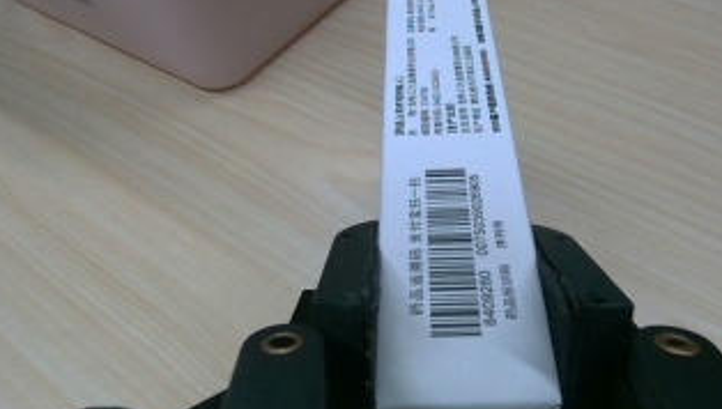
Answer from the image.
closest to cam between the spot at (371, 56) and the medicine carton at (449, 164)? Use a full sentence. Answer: Weighing the spot at (371, 56) against the medicine carton at (449, 164) for camera distance, the nearer is the medicine carton at (449, 164).
